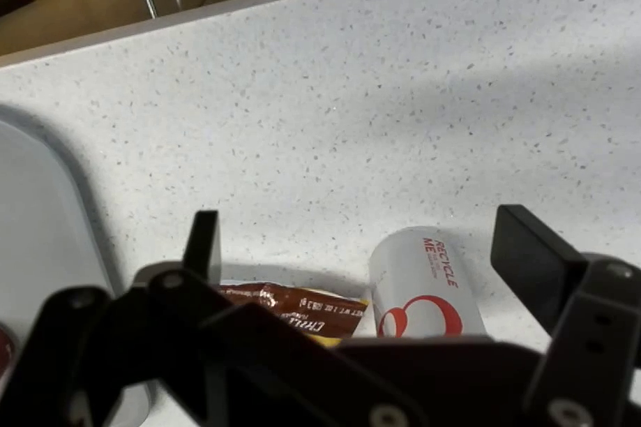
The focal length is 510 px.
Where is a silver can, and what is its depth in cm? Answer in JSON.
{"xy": [422, 296], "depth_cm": 26.8}
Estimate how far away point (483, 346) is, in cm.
9.2
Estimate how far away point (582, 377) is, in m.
0.07
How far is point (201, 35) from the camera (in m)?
0.27
